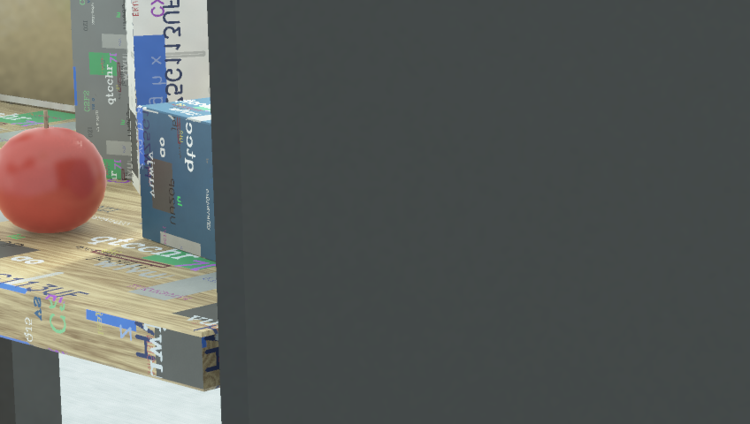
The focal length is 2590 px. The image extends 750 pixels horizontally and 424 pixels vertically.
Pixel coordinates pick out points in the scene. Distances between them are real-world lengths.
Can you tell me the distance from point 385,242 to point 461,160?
0.064 m

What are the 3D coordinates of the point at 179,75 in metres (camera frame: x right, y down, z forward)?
(-0.120, -0.084, 1.595)

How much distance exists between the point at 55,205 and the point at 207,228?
106mm

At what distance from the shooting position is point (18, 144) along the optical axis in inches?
58.10

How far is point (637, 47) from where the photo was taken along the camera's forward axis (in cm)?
138.7

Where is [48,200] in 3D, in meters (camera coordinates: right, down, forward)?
(-0.185, -0.007, 1.466)

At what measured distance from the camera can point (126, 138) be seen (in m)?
1.650

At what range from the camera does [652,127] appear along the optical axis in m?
1.404

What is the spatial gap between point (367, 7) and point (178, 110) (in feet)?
0.749

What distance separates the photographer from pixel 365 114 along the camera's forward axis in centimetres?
125.1

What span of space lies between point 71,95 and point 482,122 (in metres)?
0.667

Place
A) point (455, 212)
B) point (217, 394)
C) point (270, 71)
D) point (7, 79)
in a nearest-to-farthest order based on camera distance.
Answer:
point (270, 71), point (455, 212), point (7, 79), point (217, 394)

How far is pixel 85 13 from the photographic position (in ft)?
5.403

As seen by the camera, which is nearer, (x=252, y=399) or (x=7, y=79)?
(x=252, y=399)

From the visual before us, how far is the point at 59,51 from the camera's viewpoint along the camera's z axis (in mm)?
1888

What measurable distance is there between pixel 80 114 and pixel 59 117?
0.825 feet

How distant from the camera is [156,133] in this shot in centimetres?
144.7

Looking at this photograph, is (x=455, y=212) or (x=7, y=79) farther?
(x=7, y=79)

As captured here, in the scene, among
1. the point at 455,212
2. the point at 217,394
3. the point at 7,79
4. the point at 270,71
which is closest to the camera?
the point at 270,71

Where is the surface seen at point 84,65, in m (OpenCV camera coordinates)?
(-0.185, -0.093, 1.654)

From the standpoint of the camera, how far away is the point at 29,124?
1882 mm

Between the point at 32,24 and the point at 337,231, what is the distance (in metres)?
0.699

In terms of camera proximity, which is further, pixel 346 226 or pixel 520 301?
pixel 520 301
